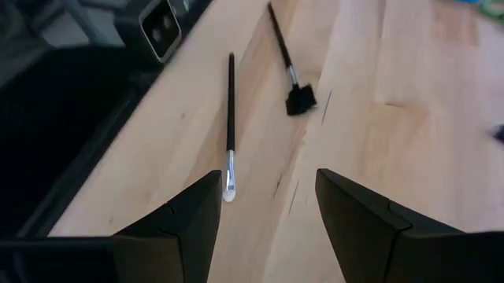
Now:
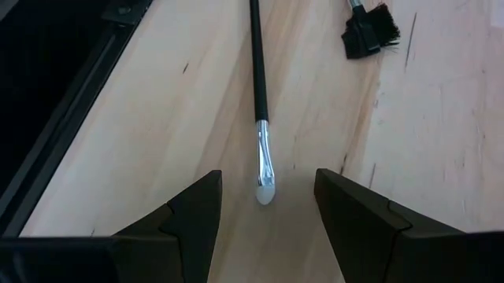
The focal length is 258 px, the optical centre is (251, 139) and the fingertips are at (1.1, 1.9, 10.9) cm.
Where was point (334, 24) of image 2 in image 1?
[281, 94]
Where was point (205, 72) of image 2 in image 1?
[195, 121]
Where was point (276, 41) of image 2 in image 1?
[243, 103]
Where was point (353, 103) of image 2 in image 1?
[289, 142]
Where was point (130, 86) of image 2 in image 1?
[143, 127]
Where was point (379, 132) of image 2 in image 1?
[302, 160]
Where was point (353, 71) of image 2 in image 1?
[290, 123]
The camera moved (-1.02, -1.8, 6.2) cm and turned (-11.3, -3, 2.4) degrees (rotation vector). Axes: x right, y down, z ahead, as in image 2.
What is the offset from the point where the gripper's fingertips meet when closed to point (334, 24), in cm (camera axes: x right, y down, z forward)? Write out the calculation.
In image 1: (281, 94)
Lens distortion: small
With the camera's turn undone = (281, 94) rotated by (11.3, 3, -2.4) degrees = (294, 37)
Disparity in x = 294 - 334 = -40 px
Pixels from centre = 294 - 251 = 43 px
Depth = (focal length * move right - pixels from centre * move ahead) / disparity = (258 * (-1.02) - 43 * 6.2) / (-40) = (-263.16 - 266.6) / (-40) = -529.76 / (-40) = 13.2 cm
Right of the camera = (x - centre x) * depth / focal length = (334 - 251) * 13.2 / 258 = 4.2 cm
Down from the camera = (y - centre y) * depth / focal length = (24 - 139) * 13.2 / 258 = -5.9 cm
From the fingertips = (right, down, depth) - fingertips = (4.2, -5.9, 13.2) - (1.1, 1.9, 10.9) = (3.1, -7.8, 2.3) cm
Between the fingers? no
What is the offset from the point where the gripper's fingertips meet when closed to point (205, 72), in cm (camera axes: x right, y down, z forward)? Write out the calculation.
In image 1: (195, 121)
Lens distortion: small
With the camera's turn undone = (195, 121) rotated by (11.3, 3, -2.4) degrees = (206, 71)
Disparity in x = 206 - 205 = 1 px, too small to triangulate
Depth ~ 12.9 cm
Right of the camera = (x - centre x) * depth / focal length = (205 - 251) * 12.9 / 258 = -2.3 cm
Down from the camera = (y - centre y) * depth / focal length = (72 - 139) * 12.9 / 258 = -3.4 cm
From the fingertips = (right, down, depth) - fingertips = (-2.3, -3.4, 12.9) - (1.1, 1.9, 10.9) = (-3.4, -5.3, 2.0) cm
Between the fingers? no
